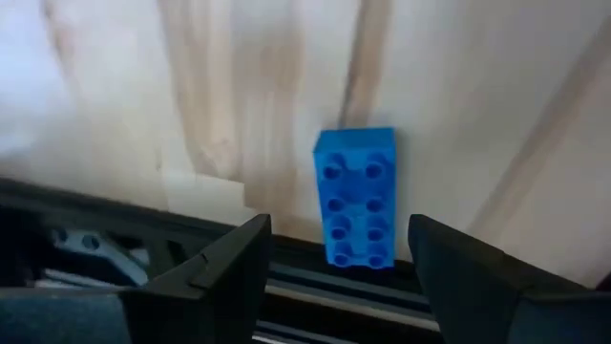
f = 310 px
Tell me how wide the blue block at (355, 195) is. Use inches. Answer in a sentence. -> For the blue block at (355, 195), the width is 1.2 in.
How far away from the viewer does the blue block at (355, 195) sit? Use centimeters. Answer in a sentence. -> The camera is separated from the blue block at (355, 195) by 12.9 cm.
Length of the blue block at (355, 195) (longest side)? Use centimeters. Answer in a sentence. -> The real-world length of the blue block at (355, 195) comes to approximately 6.6 cm.
